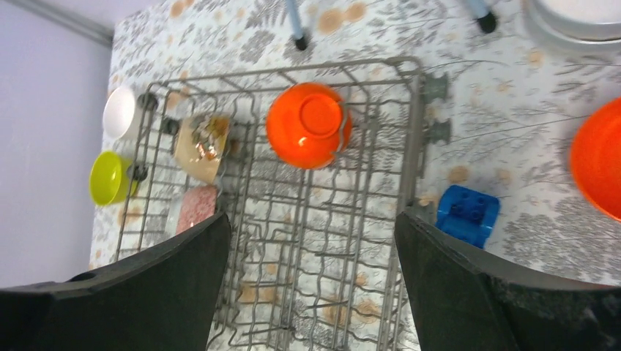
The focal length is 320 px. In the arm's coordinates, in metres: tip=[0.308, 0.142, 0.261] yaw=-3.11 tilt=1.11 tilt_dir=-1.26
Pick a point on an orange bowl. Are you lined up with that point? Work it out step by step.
Orange bowl: at (305, 115)
Going straight down, the gripper lands at: (423, 224)
Offset right in the picture ≈ -0.103 m
Offset up in the picture ≈ 0.122 m
Picture right, in the arm's axes = (cos(yaw), sin(yaw)) = (cos(-3.11), sin(-3.11)) = (-1.000, -0.032)
Picture up, in the arm's axes = (-sin(yaw), cos(yaw)) = (0.032, -1.000)
Move = offset right · picture right + offset up · picture up = -0.103 · (-1.000, -0.032) + 0.122 · (0.032, -1.000) = (0.107, -0.119) m
New position = tip + move = (0.308, 0.142) + (0.107, -0.119) = (0.415, 0.023) m
Distance to move = √(0.107² + (-0.119)²) = 0.160 m
Lined up (within 0.02 m)? 0.160 ≥ 0.02, so no
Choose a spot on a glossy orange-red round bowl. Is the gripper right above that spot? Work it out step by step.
Glossy orange-red round bowl: at (596, 146)
Going straight down, the gripper lands at: (423, 224)
Offset right in the picture ≈ 0.155 m
Offset up in the picture ≈ 0.063 m
Picture right, in the arm's axes = (cos(yaw), sin(yaw)) = (cos(-3.11), sin(-3.11)) = (-1.000, -0.032)
Picture up, in the arm's axes = (-sin(yaw), cos(yaw)) = (0.032, -1.000)
Move = offset right · picture right + offset up · picture up = 0.155 · (-1.000, -0.032) + 0.063 · (0.032, -1.000) = (-0.153, -0.068) m
New position = tip + move = (0.308, 0.142) + (-0.153, -0.068) = (0.155, 0.074) m
Distance to move = √((-0.153)² + (-0.068)²) = 0.167 m
Lined up (within 0.02 m)? 0.167 ≥ 0.02, so no
